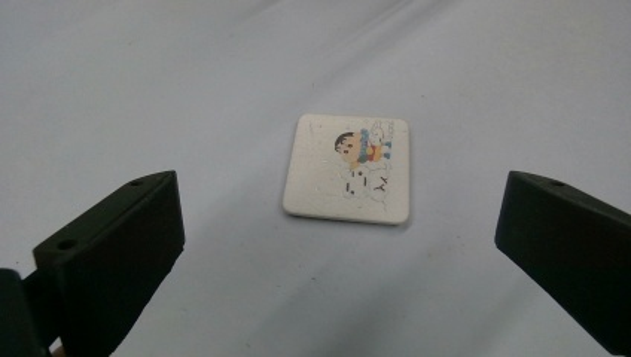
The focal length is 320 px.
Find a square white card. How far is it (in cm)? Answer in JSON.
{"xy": [347, 185], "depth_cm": 15.9}
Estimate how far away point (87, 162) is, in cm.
18.0
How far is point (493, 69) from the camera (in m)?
0.189
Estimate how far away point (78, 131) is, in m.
0.191
